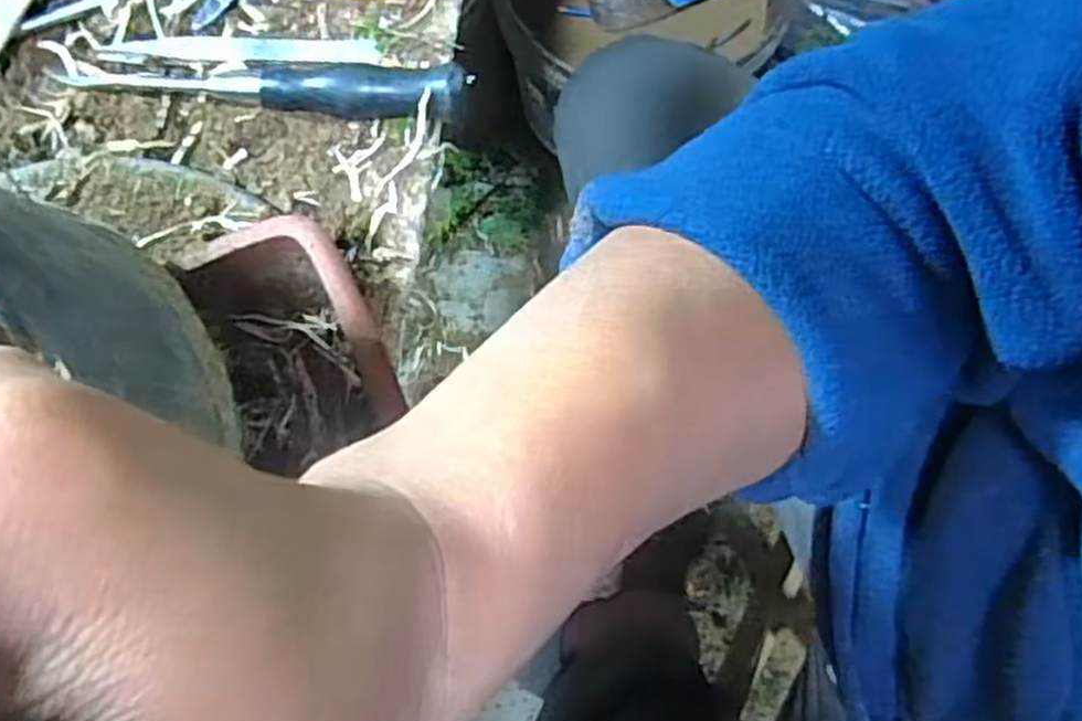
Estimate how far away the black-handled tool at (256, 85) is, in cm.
35.6
